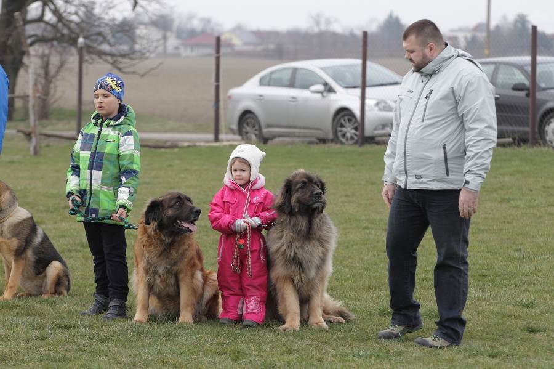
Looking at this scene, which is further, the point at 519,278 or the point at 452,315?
the point at 519,278

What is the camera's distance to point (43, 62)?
42.6 meters

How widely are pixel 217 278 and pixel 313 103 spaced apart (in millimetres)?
16476

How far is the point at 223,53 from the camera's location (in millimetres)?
39312

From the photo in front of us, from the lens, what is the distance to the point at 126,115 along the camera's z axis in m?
10.4

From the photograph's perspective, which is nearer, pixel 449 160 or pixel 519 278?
pixel 449 160

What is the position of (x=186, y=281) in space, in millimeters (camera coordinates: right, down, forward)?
(-711, 761, 10016)

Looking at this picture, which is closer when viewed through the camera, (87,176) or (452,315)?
(452,315)

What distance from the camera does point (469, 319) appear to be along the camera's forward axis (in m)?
9.63

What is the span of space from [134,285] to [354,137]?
16.6 m

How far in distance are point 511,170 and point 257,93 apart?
29.6 ft

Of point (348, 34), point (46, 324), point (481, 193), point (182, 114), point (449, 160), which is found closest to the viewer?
point (449, 160)

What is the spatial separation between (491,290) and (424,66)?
3.55 metres

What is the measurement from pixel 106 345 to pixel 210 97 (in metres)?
55.3

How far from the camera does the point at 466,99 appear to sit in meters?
7.80

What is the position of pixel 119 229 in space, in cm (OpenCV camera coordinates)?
(-129, 37, 1043)

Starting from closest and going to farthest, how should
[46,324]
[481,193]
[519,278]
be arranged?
[46,324] < [519,278] < [481,193]

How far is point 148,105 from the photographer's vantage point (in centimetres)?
5684

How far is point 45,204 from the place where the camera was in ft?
64.9

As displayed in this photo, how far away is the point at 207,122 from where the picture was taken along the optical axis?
45.3m

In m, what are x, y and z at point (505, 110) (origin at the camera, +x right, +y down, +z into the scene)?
(4.20, -1.36, 23.33)

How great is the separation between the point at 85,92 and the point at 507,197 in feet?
156

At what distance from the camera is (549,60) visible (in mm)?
23281
